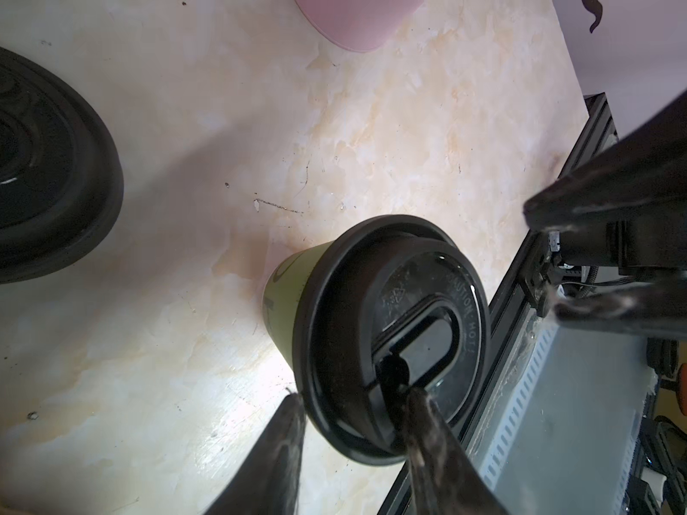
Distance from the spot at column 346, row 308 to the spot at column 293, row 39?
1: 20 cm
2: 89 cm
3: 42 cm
1

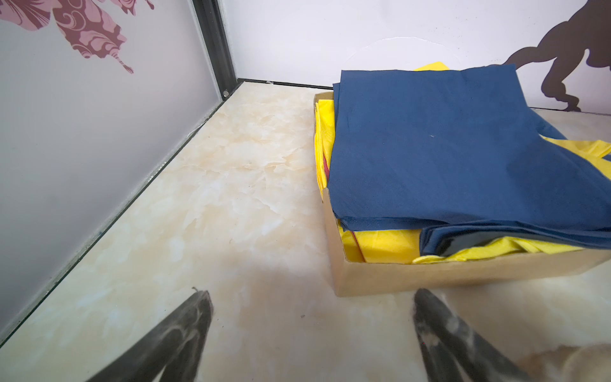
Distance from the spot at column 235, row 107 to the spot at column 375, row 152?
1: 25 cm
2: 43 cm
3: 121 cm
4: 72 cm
1

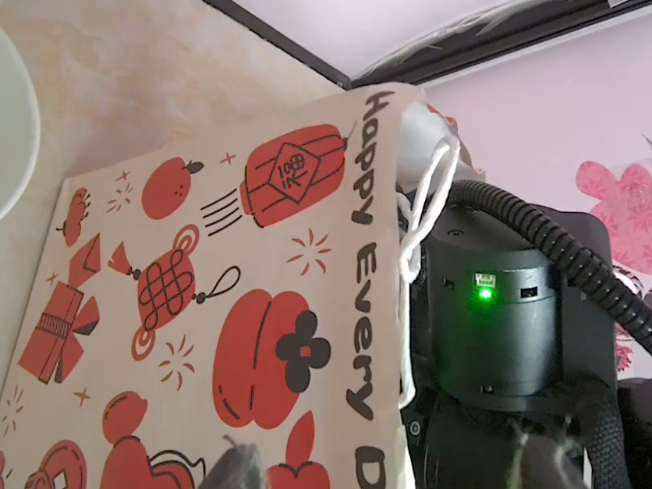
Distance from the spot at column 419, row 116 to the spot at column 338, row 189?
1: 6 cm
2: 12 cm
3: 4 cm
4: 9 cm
3

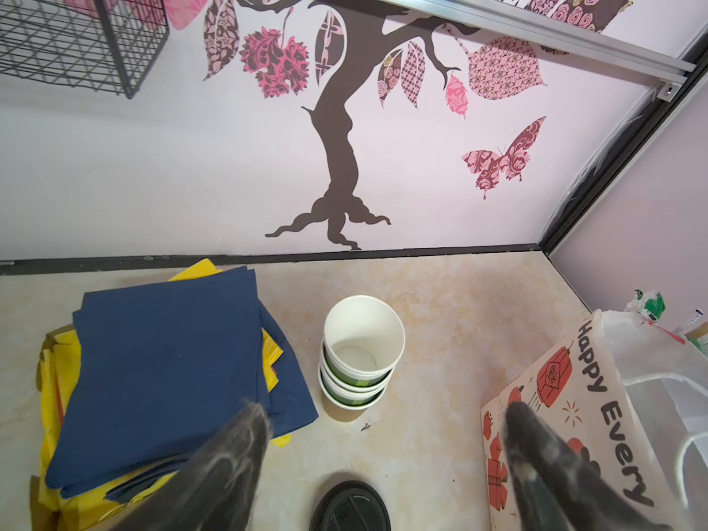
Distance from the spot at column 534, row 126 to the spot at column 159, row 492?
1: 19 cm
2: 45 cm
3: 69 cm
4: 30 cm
3

